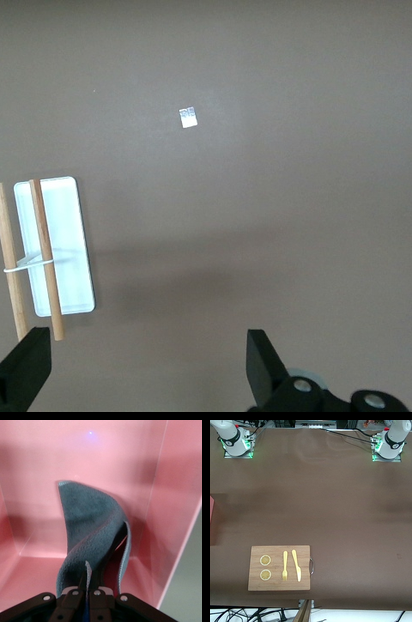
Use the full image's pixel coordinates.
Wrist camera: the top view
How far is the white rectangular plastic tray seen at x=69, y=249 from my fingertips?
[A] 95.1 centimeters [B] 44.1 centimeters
B
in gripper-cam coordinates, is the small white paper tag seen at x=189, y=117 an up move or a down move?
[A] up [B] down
A
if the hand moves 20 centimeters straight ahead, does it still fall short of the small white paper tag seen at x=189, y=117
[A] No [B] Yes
B
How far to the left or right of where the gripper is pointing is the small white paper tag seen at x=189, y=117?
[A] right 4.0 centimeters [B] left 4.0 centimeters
A
